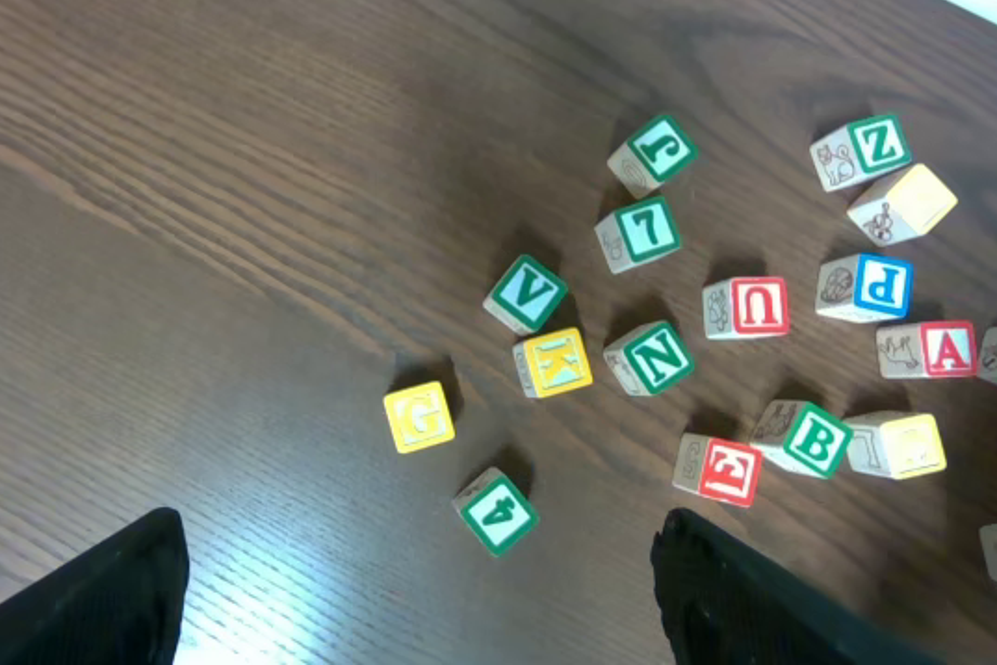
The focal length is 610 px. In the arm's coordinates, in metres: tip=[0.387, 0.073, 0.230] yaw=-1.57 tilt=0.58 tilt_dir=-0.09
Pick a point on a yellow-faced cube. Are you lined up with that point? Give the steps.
Yellow-faced cube: at (418, 407)
Spot straight below the gripper: (387, 444)
Error right in the picture ≈ 0.015 m
Error up in the picture ≈ 0.020 m
Picture right, in the arm's axes = (cos(yaw), sin(yaw)) = (cos(-1.57), sin(-1.57)) = (0.001, -1.000)
Picture up, in the arm's axes = (-sin(yaw), cos(yaw)) = (1.000, 0.001)
Move = error right · picture right + error up · picture up = 0.015 · (0.001, -1.000) + 0.020 · (1.000, 0.001) = (0.020, -0.015) m
Target = tip + move = (0.387, 0.073) + (0.020, -0.015) = (0.407, 0.058) m
Length of the move = √(0.020² + (-0.015)²) = 0.025 m
Lined up (within 0.02 m)? 0.025 ≥ 0.02, so no
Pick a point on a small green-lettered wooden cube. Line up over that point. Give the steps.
Small green-lettered wooden cube: at (492, 506)
Spot straight below the gripper: (387, 444)
Error right in the picture ≈ 0.053 m
Error up in the picture ≈ -0.028 m
Picture right, in the arm's axes = (cos(yaw), sin(yaw)) = (cos(-1.57), sin(-1.57)) = (0.001, -1.000)
Picture up, in the arm's axes = (-sin(yaw), cos(yaw)) = (1.000, 0.001)
Move = error right · picture right + error up · picture up = 0.053 · (0.001, -1.000) + (-0.028) · (1.000, 0.001) = (-0.028, -0.053) m
Target = tip + move = (0.387, 0.073) + (-0.028, -0.053) = (0.359, 0.020) m
Length of the move = √((-0.028)² + (-0.053)²) = 0.060 m
Already lined up (within 0.02 m)? 0.060 ≥ 0.02, so no
